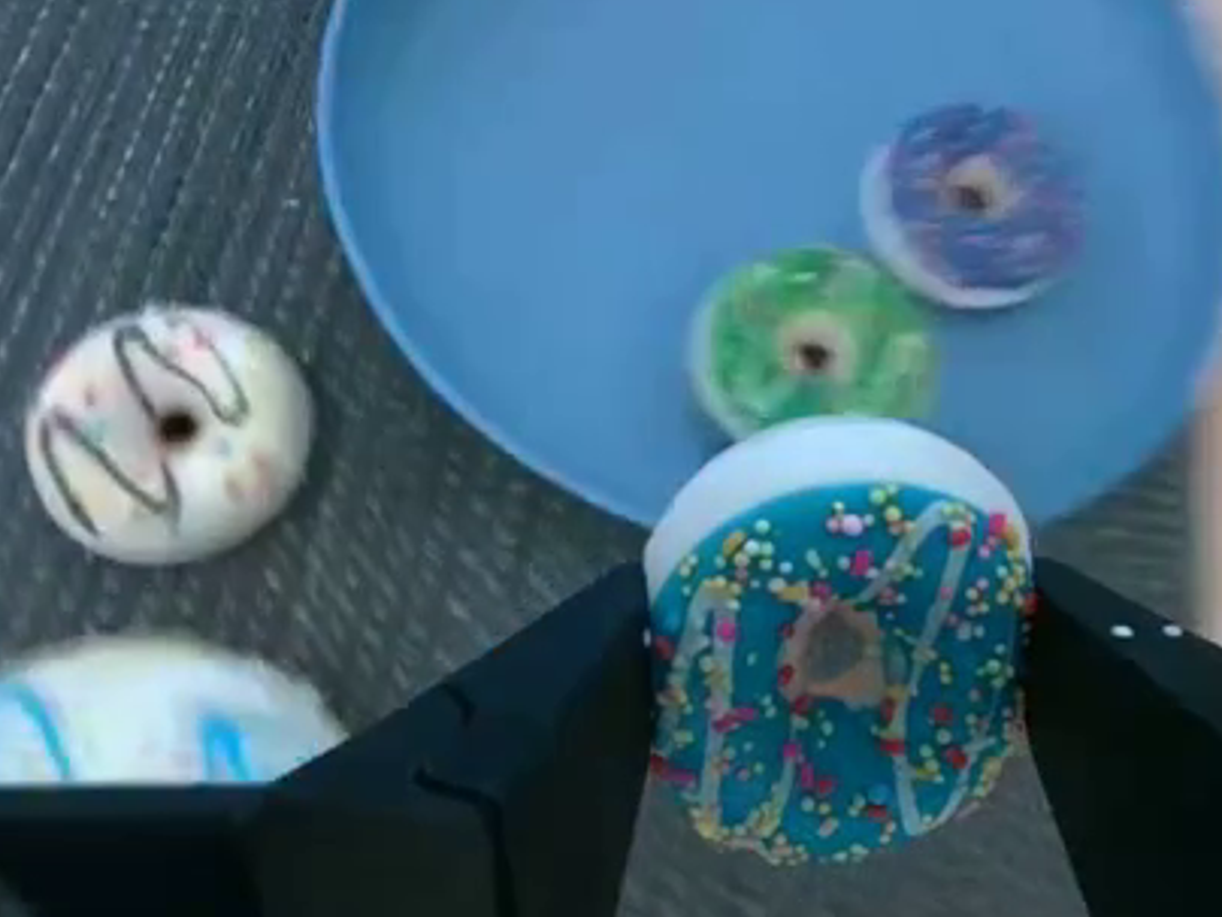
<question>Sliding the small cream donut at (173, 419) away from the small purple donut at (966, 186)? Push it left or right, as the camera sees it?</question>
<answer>left</answer>
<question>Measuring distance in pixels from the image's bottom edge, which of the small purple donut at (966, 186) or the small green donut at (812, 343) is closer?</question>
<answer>the small green donut</answer>
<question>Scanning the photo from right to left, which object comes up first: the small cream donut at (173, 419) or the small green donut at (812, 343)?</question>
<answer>the small green donut</answer>
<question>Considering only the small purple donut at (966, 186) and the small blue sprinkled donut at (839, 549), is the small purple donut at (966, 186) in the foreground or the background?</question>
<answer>the background</answer>
